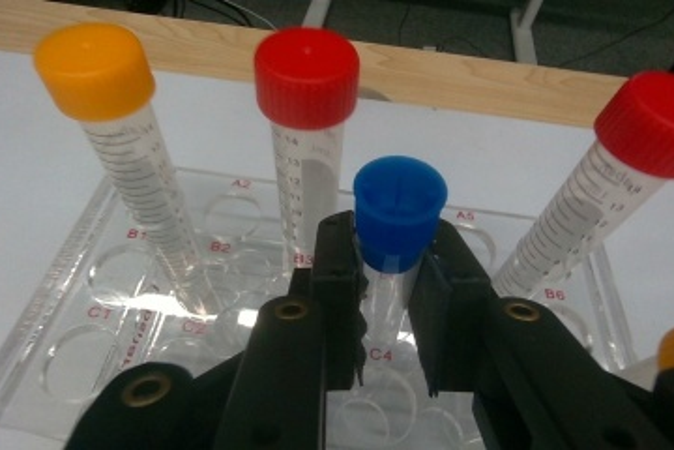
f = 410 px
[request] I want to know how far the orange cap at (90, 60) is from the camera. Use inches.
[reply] Its depth is about 3.2 inches.
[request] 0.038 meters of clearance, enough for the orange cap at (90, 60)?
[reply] Yep.
